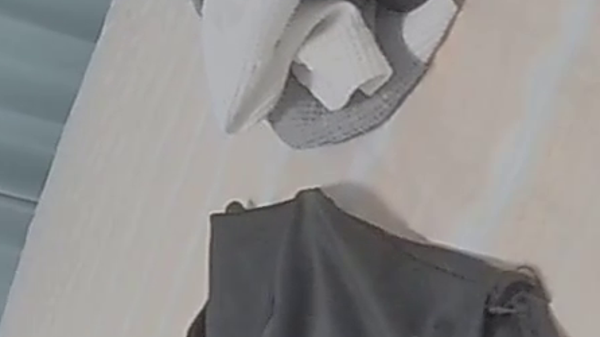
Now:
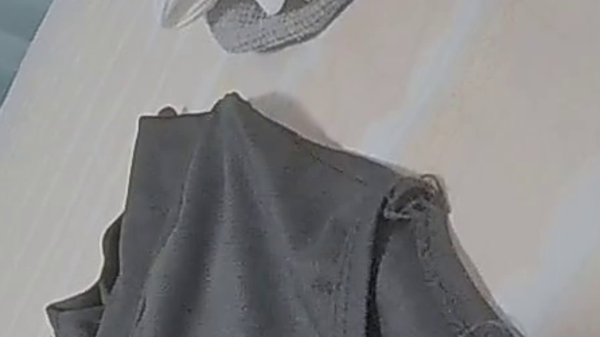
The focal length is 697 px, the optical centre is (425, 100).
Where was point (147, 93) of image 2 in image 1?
[205, 183]
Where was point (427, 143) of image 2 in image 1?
[516, 234]
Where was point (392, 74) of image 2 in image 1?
[468, 167]
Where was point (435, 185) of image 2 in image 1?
[532, 276]
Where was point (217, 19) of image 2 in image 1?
[278, 119]
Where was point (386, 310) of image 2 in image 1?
out of view
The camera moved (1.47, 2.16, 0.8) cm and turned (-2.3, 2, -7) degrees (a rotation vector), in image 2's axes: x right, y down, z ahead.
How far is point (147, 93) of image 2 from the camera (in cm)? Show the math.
Same point in image 1: (205, 183)
Lens distortion: too large to triangulate
Estimated depth ~ 42.0 cm
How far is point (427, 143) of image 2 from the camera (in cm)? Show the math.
Same point in image 1: (516, 234)
Lens distortion: small
Corrected for the turn = (516, 234) rotated by (2.3, -2, 7) degrees = (476, 213)
Shift in y = 213 - 143 = 70 px
Pixels from centre = 213 - 100 = 113 px
Depth = (focal length * move down - pixels from centre * move ahead) / shift = (697 * 2.16 - 113 * 0.8) / 70 = (1505.52 - 90.4) / 70 = 1415.12 / 70 = 20.2 cm
